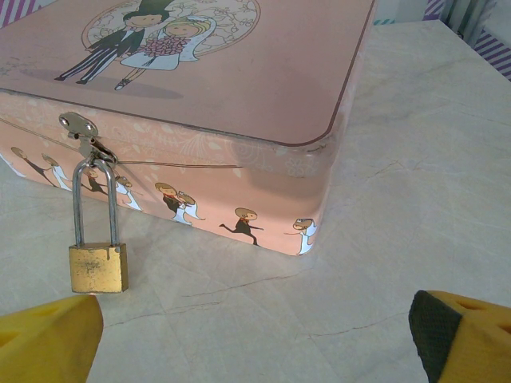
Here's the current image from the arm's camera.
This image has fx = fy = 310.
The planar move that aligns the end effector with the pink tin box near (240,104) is 0 inches left and 2 inches up.
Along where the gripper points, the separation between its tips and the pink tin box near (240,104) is 3 inches.
